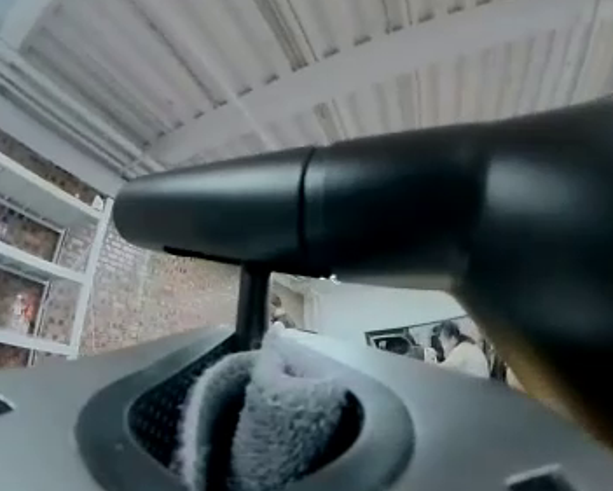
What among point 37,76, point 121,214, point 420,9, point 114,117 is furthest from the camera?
point 114,117

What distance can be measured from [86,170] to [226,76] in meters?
1.51

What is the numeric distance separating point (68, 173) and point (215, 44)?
1641 millimetres

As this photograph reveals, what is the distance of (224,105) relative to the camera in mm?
1898

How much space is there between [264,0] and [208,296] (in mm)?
3134

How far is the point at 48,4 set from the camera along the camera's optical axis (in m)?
0.61

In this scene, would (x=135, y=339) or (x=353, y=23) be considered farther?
(x=135, y=339)

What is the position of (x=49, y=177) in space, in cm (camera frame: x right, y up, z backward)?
(-200.8, 46.0, -141.2)

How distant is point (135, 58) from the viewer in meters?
1.35

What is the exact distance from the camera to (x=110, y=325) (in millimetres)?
1862

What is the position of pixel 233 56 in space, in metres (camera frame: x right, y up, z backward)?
(-0.486, 1.355, -1.531)

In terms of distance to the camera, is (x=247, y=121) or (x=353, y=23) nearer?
(x=353, y=23)

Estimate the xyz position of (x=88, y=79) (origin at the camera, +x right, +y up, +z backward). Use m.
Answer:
(-1.751, 1.315, -1.387)

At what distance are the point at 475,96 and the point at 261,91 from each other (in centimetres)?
201.9

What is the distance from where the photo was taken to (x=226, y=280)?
3596mm

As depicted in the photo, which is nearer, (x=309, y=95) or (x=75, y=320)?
(x=75, y=320)

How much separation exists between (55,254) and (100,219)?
0.62 m

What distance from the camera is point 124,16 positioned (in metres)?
1.05

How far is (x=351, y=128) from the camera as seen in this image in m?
2.38

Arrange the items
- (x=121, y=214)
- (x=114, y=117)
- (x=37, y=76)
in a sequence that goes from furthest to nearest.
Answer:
1. (x=114, y=117)
2. (x=37, y=76)
3. (x=121, y=214)

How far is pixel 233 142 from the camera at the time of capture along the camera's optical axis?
7.752 feet

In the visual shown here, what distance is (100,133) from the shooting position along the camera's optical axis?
156.4 centimetres

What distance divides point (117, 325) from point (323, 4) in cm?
297.8
